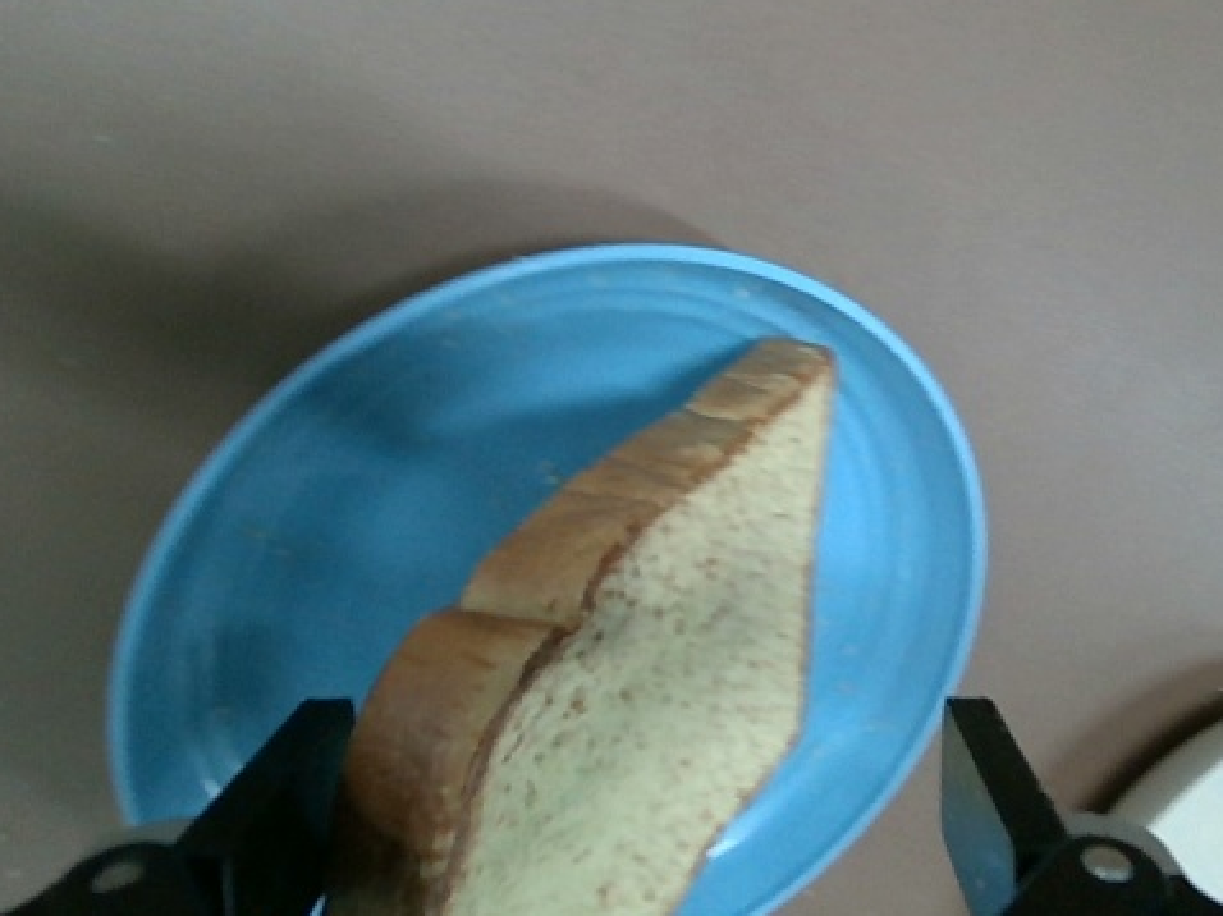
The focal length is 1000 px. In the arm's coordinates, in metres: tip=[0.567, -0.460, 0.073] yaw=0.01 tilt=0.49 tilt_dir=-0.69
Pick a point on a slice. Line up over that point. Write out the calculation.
Slice: pixel (566, 730)
Spot straight below the gripper: (637, 688)
Gap right in the image ≈ -0.015 m
Gap up in the image ≈ 0.005 m, ignoring height (the point only appears below the landing spot because of the viewpoint)
Image right, in the arm's axes = (cos(yaw), sin(yaw)) = (cos(0.01), sin(0.01)) = (1.000, 0.010)
Image up, in the arm's axes = (-sin(yaw), cos(yaw)) = (-0.010, 1.000)
Move = gap right × image right + gap up × image up = -0.015 × (1.000, 0.010) + 0.005 × (-0.010, 1.000) = (-0.015, 0.005) m
Goal = tip + move = (0.567, -0.460) + (-0.015, 0.005) = (0.552, -0.455) m
Length of the move = √((-0.015)² + 0.005²) = 0.016 m
Lined up before the move (within 0.02 m)? 0.016 < 0.02, so yes
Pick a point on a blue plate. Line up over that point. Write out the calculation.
Blue plate: pixel (344, 510)
Spot straight below the gripper: (637, 688)
Gap right in the image ≈ -0.043 m
Gap up in the image ≈ 0.008 m
Image right, in the arm's axes = (cos(yaw), sin(yaw)) = (cos(0.01), sin(0.01)) = (1.000, 0.010)
Image up, in the arm's axes = (-sin(yaw), cos(yaw)) = (-0.010, 1.000)
Move = gap right × image right + gap up × image up = -0.043 × (1.000, 0.010) + 0.008 × (-0.010, 1.000) = (-0.043, 0.008) m
Goal = tip + move = (0.567, -0.460) + (-0.043, 0.008) = (0.524, -0.452) m
Length of the move = √((-0.043)² + 0.008²) = 0.044 m
Lined up before the move (within 0.02 m)? 0.044 ≥ 0.02, so no
